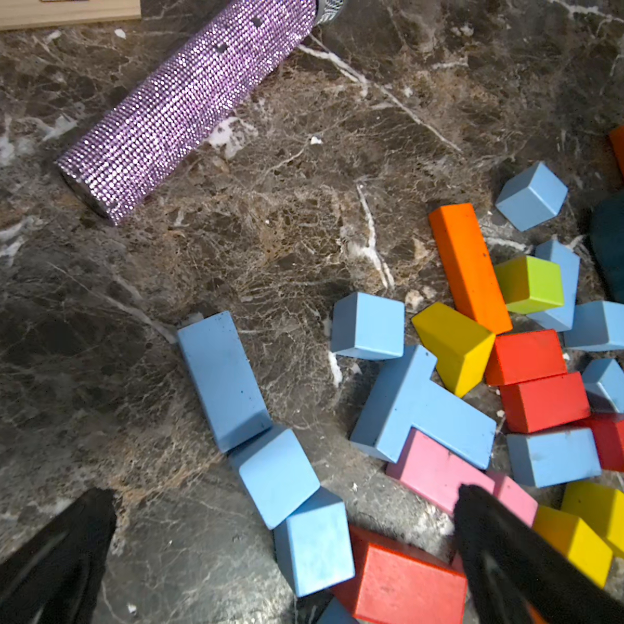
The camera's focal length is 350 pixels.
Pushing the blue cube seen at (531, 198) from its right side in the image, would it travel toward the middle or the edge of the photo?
the middle

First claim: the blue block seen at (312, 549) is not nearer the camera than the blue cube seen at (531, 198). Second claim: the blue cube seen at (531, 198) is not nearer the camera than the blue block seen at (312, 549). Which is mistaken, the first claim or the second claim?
the first claim

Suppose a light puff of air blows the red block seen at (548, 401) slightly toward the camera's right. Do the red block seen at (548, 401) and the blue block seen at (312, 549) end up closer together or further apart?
further apart

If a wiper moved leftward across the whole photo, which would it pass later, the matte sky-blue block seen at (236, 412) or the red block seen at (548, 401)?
the matte sky-blue block

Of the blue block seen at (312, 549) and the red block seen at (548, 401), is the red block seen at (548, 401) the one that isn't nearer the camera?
yes

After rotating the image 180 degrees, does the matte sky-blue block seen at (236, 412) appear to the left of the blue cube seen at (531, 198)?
no

